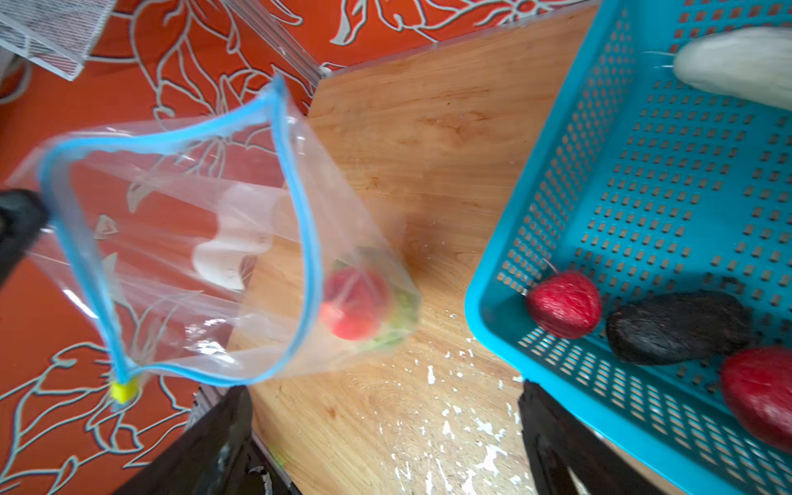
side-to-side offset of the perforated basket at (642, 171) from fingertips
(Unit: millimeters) 261mm right.
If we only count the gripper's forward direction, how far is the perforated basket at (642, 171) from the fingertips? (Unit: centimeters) 21.2cm.
